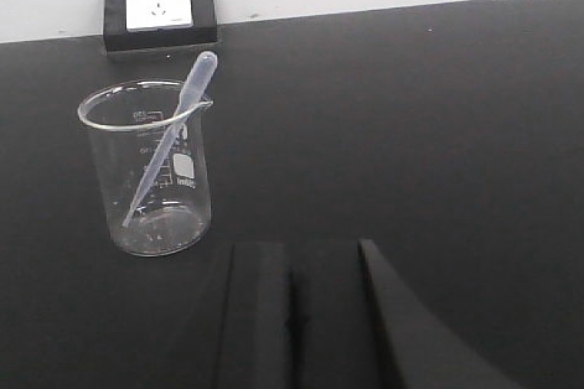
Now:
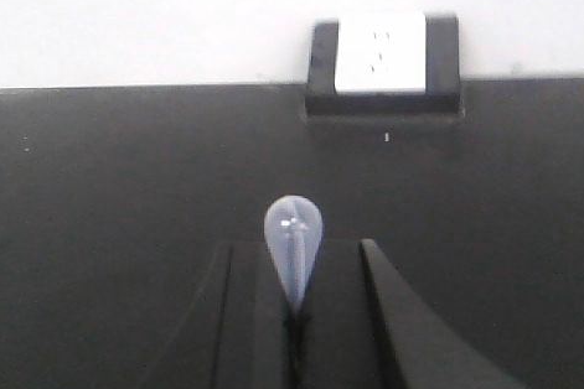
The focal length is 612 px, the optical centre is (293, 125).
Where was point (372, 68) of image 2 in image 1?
[153, 13]
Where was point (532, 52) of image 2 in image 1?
[263, 2]
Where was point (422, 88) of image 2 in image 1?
[190, 23]
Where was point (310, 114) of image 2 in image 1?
[109, 50]
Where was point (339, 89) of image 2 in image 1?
[129, 28]
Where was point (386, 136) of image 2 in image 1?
[167, 57]
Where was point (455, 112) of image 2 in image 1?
[215, 41]
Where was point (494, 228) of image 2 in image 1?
[238, 87]
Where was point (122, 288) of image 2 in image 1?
out of view
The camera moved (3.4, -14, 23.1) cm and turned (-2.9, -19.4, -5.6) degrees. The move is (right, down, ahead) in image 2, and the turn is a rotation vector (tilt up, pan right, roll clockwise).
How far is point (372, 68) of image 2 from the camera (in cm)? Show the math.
Match in image 1: (153, 13)
Lens distortion: small
With the camera's turn undone = (153, 13) rotated by (2.9, 19.4, 5.6) degrees = (375, -20)
Disparity in y = -20 - 68 = -88 px
Pixels from centre = -20 - 125 = -145 px
Depth = (focal length * move down - pixels from centre * move ahead) / disparity = (612 * (-14) - (-145) * 23.1) / (-88) = (-8568 - (-3349.5)) / (-88) = -5218.5 / (-88) = 59.3 cm
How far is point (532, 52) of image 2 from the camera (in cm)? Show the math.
Match in image 1: (263, 2)
Lens distortion: small
With the camera's turn undone = (263, 2) rotated by (2.9, 19.4, 5.6) degrees = (491, -29)
Disparity in y = -29 - 52 = -81 px
Pixels from centre = -29 - 125 = -154 px
Depth = (focal length * move down - pixels from centre * move ahead) / disparity = (612 * (-14) - (-154) * 23.1) / (-81) = (-8568 - (-3557.4)) / (-81) = -5010.6 / (-81) = 61.9 cm
